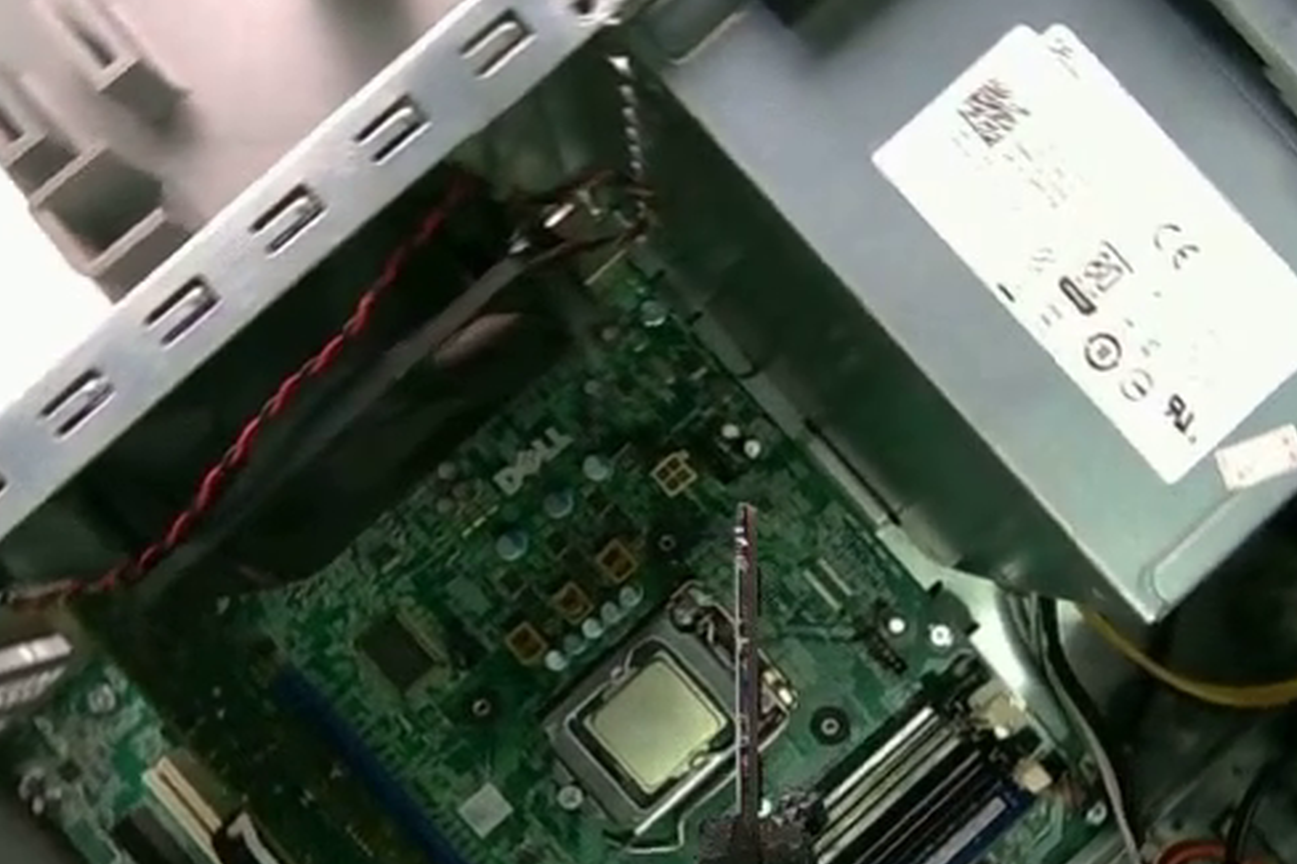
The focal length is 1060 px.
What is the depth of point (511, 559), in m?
0.322
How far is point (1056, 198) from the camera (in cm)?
18.5
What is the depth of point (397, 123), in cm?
16.9
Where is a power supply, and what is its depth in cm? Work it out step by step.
Location: (1037, 248)
Edge pixels: (817, 12), (1272, 511)
Span in pixels = sqrt((1272 - 817)**2 + (511 - 12)**2) = 675 px
Actual span ~ 11.9 cm
Distance from the camera = focal length * actual span / span in pixels = 1060 * 11.9 / 675 = 18.7 cm
